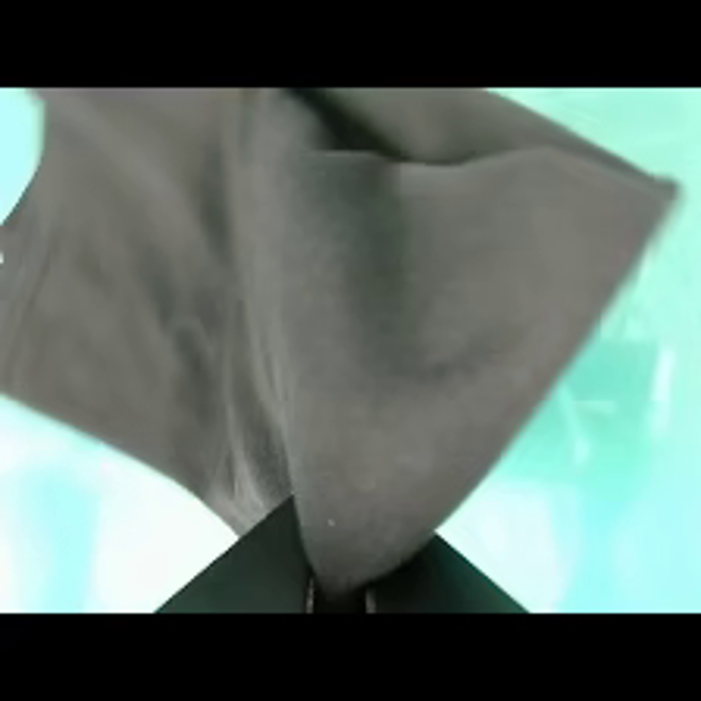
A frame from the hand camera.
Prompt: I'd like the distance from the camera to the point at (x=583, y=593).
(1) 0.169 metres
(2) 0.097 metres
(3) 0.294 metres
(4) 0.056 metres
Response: 3

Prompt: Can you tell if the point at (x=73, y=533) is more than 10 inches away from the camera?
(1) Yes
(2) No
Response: 1

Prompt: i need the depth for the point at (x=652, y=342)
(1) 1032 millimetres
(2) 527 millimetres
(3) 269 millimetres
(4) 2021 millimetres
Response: 3

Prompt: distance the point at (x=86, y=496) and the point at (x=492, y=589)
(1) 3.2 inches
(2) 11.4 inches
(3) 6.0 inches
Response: 2

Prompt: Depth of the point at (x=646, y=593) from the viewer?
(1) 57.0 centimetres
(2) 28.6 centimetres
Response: 2

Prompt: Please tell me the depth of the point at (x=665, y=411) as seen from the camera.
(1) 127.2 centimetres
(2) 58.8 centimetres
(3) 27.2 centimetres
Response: 3

